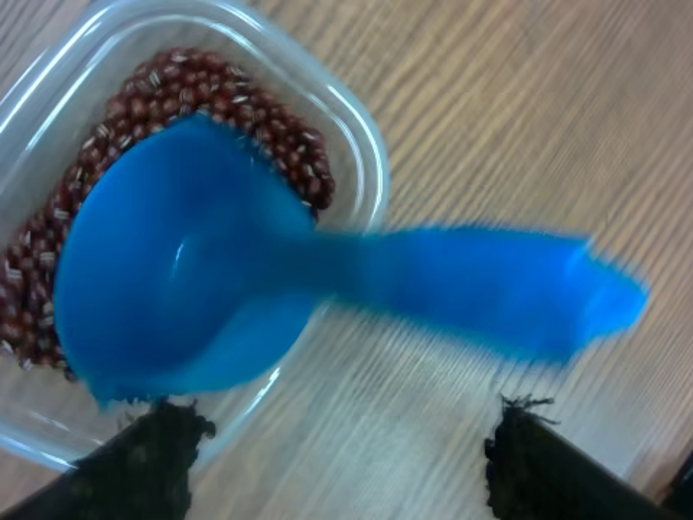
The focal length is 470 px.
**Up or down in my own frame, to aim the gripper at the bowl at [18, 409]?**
The gripper should go down.

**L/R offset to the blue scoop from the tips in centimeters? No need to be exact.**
5cm to the left, approximately.

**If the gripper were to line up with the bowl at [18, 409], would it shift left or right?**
I'm going with left.

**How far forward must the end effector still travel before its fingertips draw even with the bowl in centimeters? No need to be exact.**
Close to 9cm.

